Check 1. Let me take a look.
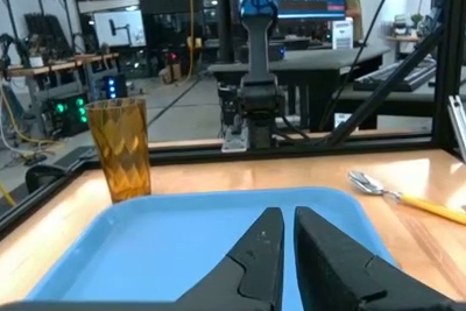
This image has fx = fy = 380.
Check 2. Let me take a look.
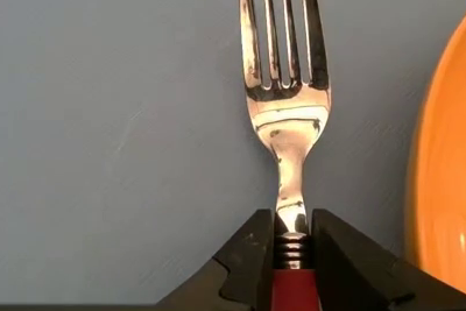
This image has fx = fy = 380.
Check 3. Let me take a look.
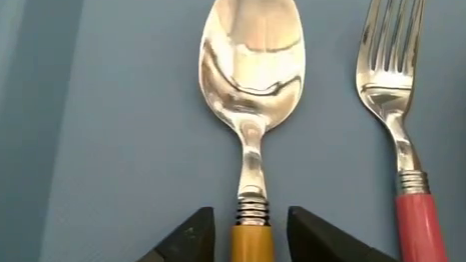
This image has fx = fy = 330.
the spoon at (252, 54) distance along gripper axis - 38 mm
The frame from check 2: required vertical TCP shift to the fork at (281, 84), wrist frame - up: 38 mm
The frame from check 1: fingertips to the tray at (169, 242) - left: 121 mm, down: 205 mm, forward: 329 mm
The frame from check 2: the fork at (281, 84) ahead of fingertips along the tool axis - 30 mm
